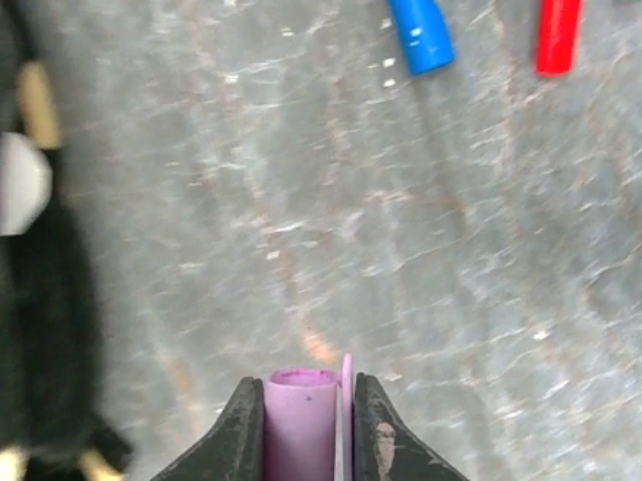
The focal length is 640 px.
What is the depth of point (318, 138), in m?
0.264
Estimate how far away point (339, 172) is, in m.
0.266
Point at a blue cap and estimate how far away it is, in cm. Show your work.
Position in the image: (417, 12)
Edges: (397, 31), (442, 17)
Size in the image = sqrt((442 - 397)^2 + (31 - 17)^2) = 47 px
Real size ≈ 1.6 cm
Distance from the camera = focal length * real size / size in the image = 640 * 1.6 / 47 = 21.8 cm
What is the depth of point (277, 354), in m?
0.321
